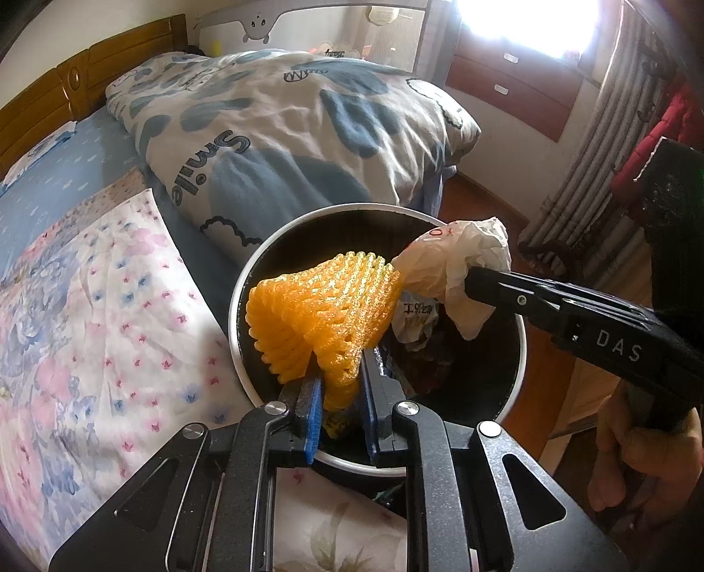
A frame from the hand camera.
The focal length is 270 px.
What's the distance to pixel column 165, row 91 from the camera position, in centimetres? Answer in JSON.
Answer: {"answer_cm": 63.9}
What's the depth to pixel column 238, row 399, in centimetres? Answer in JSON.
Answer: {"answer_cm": 14.3}
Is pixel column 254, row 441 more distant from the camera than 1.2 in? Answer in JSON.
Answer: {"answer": true}
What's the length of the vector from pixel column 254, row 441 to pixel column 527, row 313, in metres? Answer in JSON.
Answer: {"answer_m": 0.126}
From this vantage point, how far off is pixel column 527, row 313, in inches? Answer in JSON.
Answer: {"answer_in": 4.3}
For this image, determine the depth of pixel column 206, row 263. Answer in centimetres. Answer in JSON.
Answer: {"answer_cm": 31.4}
